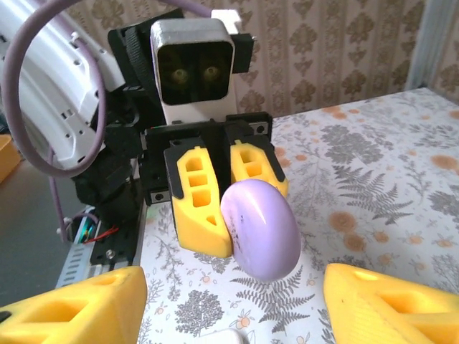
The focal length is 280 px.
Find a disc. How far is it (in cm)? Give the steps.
Pixel: (261, 228)
Edge pixels: (248, 179), (276, 279)
Span in pixels = sqrt((276 - 248)^2 + (279 - 179)^2) = 104 px
Real span ≈ 4.5 cm
Distance = focal length * real span / span in pixels = 280 * 4.5 / 104 = 12.1 cm
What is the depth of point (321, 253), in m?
0.397
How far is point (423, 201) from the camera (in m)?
0.436
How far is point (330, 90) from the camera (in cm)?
76.5
